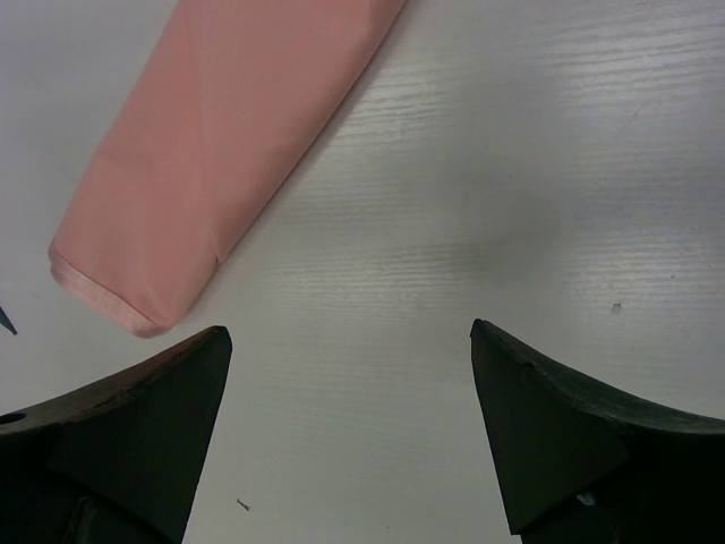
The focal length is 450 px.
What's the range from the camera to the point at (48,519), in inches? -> 2.6 in
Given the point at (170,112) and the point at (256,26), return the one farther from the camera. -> The point at (170,112)
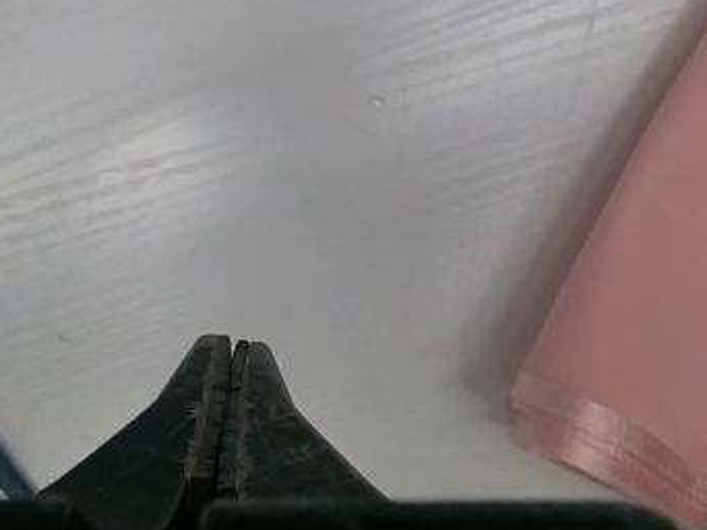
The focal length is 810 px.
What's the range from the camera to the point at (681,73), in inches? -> 9.4 in
